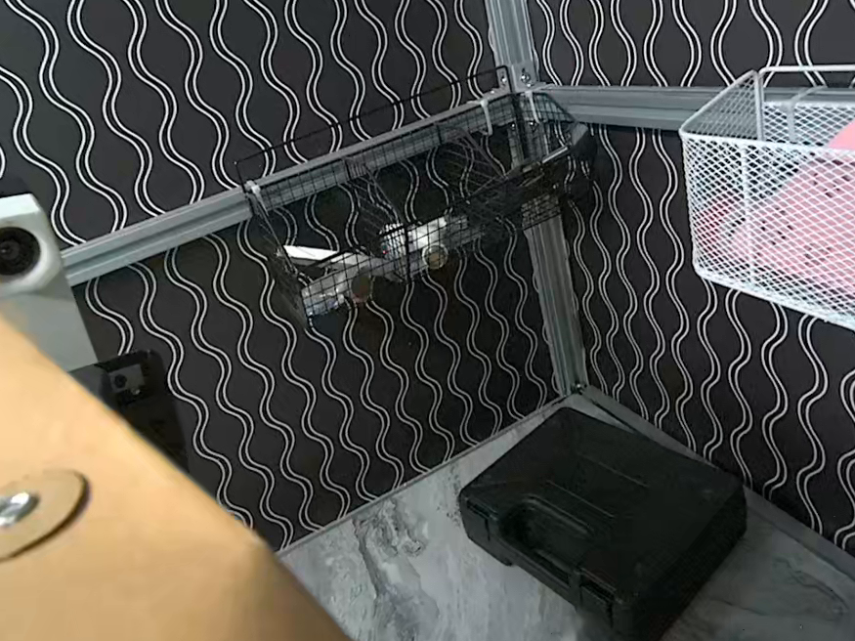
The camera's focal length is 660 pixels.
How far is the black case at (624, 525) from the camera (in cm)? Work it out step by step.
Physical span ≈ 22.7 cm
Opposite edges: (515, 447), (703, 582)
Span in pixels = √((703 - 515)² + (582 - 447)²) = 231 px
Distance from the camera = focal length · physical span / span in pixels = 660 · 22.7 / 231 = 64.9 cm
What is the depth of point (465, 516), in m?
0.716
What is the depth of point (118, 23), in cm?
64.2
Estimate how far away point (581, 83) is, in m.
0.770
